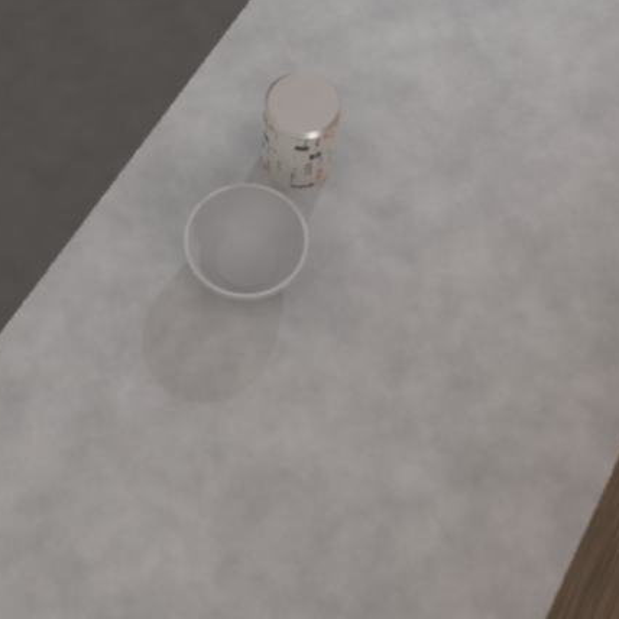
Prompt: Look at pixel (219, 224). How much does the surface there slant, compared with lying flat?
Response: 48°

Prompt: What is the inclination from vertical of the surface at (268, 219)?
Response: 40°

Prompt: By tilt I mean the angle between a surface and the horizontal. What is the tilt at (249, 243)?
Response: 0°

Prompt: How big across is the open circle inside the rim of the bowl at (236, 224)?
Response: 11.1 cm

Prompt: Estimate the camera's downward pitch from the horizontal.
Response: 71°

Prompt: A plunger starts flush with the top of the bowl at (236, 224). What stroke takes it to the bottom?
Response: 4.7 cm

